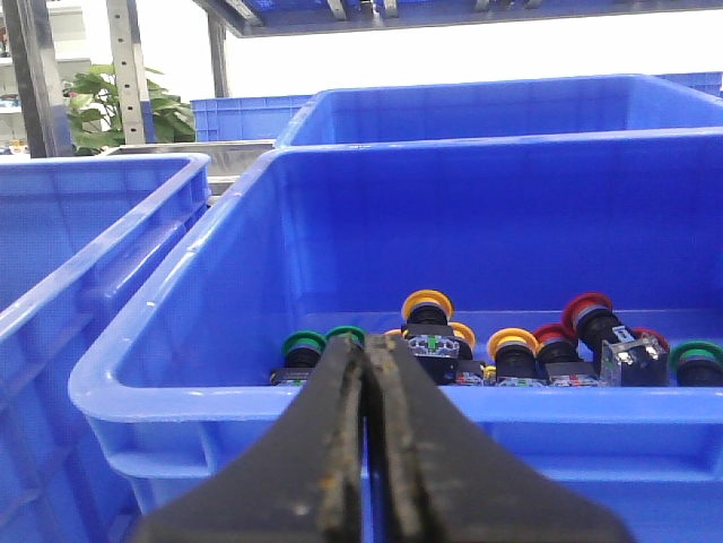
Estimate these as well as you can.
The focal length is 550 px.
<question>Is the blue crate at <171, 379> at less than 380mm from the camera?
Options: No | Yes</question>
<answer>Yes</answer>
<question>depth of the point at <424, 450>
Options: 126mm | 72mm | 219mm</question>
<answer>72mm</answer>
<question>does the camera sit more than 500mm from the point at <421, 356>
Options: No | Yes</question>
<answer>No</answer>
